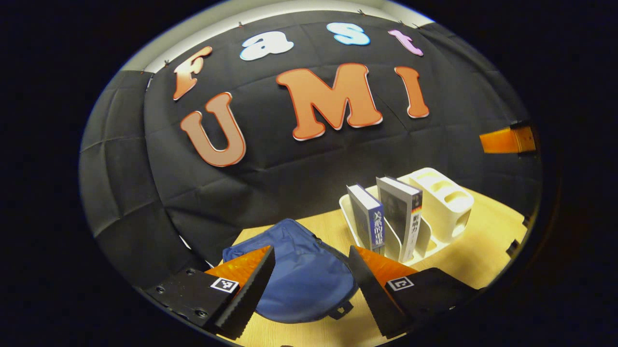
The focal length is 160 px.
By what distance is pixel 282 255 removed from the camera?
1.320 ft

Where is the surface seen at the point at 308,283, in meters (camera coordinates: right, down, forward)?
(0.003, 0.303, 0.297)

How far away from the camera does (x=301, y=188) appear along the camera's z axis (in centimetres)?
65.4

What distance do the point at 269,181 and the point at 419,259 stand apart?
62.6 centimetres

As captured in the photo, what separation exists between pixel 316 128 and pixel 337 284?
1.817 feet

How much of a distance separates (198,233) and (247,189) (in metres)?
0.465

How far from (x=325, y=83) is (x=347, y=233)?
64.2 cm

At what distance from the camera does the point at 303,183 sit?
2.113 ft

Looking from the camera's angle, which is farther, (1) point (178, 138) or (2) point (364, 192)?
(1) point (178, 138)

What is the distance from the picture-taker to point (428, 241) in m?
0.262

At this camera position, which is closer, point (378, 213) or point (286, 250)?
point (378, 213)

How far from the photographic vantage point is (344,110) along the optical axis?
50.0 centimetres

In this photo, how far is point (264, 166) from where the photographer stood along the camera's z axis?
591 millimetres

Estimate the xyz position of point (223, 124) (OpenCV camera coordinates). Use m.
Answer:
(-0.328, -0.233, 0.506)

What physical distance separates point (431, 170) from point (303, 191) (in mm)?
526

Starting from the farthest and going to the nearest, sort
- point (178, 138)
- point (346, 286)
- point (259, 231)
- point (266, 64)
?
point (259, 231) → point (178, 138) → point (266, 64) → point (346, 286)

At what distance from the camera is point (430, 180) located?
39.1 cm

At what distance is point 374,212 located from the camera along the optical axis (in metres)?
0.265

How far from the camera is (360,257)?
11.3 centimetres

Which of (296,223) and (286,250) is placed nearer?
(286,250)

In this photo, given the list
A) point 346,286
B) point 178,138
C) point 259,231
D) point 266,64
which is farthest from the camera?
point 259,231

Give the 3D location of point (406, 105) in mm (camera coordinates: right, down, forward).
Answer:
(430, -353, 502)

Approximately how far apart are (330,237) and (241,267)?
1.714ft
